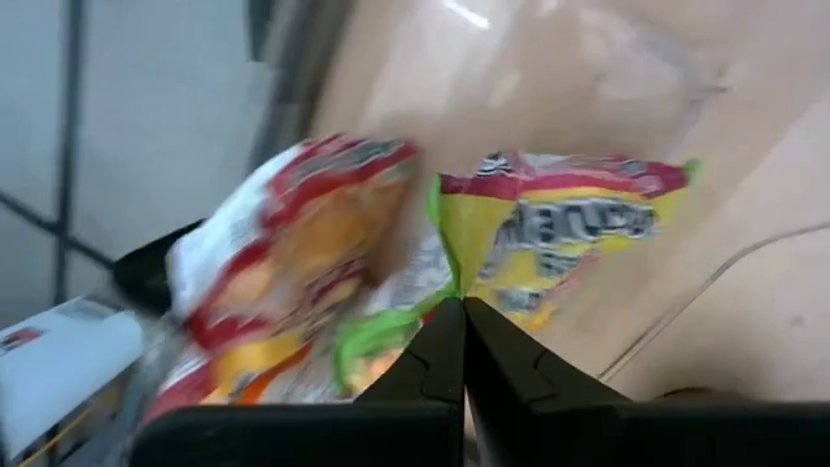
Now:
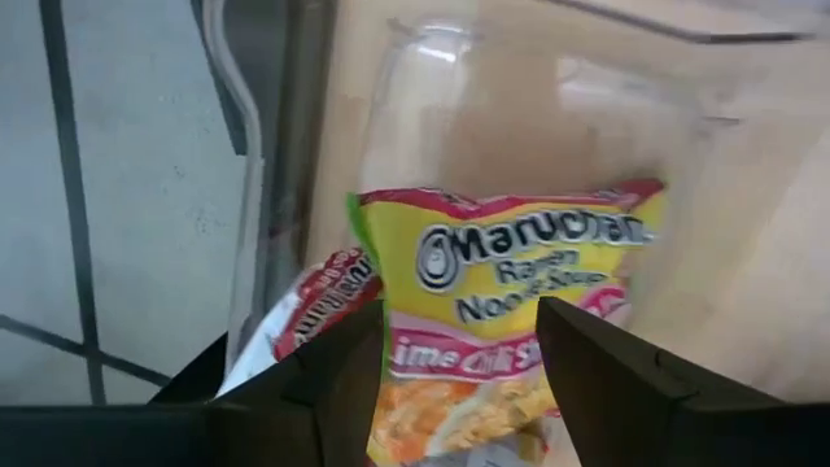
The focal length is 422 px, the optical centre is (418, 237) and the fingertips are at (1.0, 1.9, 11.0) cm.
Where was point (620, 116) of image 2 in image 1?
[627, 70]
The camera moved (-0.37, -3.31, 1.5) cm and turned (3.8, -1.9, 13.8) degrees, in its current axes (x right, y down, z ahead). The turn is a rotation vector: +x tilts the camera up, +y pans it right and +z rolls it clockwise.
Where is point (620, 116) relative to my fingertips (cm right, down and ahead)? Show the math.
Match in image 1: (627, 70)
Lens distortion: small
Without the rotation = (627, 70) rotated by (-3.8, 1.9, -13.8) degrees = (596, 53)
Parallax in y = 53 − 116 = -63 px
Pixels from centre = 53 − 237 = -184 px
Depth = (focal length × move down − pixels from centre × move ahead) / parallax = (422 × (-3.31) − (-184) × 1.5) / (-63) = (-1396.82 − (-276)) / (-63) = -1120.82 / (-63) = 17.8 cm
Right of the camera = (x − centre x) × depth / focal length = (620 − 418) × 17.8 / 422 = 8.5 cm
Down from the camera = (y − centre y) × depth / focal length = (116 − 237) × 17.8 / 422 = -5.1 cm
From the fingertips = (right, down, depth) − fingertips = (8.5, -5.1, 17.8) − (1.0, 1.9, 11.0) = (7.5, -7.0, 6.8) cm
Between the fingers? no
